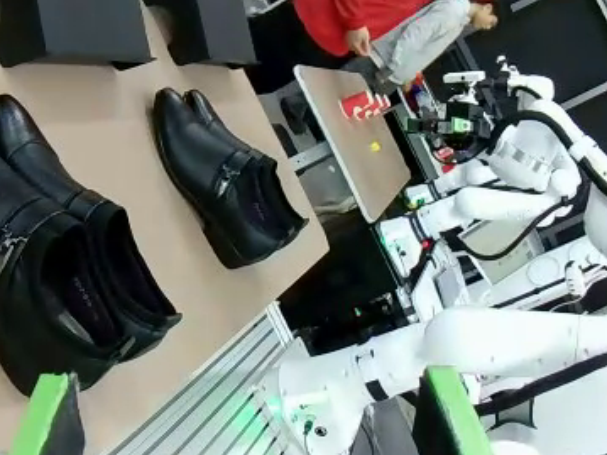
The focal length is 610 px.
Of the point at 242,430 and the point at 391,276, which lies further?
the point at 391,276

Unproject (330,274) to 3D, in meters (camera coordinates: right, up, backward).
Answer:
(0.102, -0.177, -2.289)

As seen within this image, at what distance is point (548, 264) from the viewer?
10.769ft

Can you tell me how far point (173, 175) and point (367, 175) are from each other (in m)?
1.52

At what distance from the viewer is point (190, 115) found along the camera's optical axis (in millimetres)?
817

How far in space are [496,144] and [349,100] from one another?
1382 mm

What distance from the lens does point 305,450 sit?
3.380 ft

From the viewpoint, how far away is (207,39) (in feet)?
3.09

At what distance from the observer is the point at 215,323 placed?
0.75 meters

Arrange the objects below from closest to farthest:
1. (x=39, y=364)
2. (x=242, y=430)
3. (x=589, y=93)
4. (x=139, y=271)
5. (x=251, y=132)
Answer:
(x=39, y=364) → (x=139, y=271) → (x=242, y=430) → (x=251, y=132) → (x=589, y=93)

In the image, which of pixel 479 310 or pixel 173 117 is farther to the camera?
pixel 479 310

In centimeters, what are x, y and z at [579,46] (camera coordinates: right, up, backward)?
(212.1, 135.6, -422.6)

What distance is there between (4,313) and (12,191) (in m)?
0.09

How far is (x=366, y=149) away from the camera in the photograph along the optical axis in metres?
2.42

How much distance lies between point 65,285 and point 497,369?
0.71 metres

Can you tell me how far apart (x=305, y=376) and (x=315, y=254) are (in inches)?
9.02

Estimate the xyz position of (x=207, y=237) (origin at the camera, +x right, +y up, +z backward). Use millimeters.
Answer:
(-129, -14, -819)

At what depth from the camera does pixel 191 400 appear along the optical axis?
0.88 metres

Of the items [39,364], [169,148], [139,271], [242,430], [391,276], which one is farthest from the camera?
[391,276]

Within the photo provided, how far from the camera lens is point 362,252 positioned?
218.1cm

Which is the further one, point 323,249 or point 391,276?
point 391,276

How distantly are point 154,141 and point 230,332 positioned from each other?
27.4cm

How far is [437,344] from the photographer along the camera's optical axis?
3.147 ft
